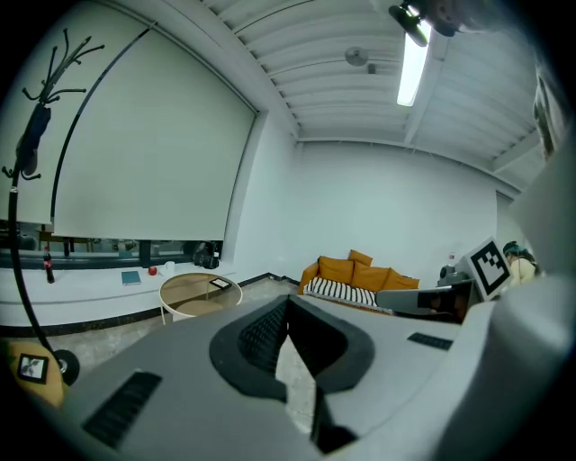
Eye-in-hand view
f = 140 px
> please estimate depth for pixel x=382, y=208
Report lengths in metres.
Depth: 1.875 m.
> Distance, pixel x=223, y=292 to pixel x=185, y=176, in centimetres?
Somewhere around 110.1 cm.
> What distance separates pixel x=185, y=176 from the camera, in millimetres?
It's about 1063 mm away.
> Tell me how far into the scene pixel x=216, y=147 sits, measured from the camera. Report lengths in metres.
1.261 m from the camera.
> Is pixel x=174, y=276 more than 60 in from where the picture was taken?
Nope.
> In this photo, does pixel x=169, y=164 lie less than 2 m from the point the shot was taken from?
Yep.
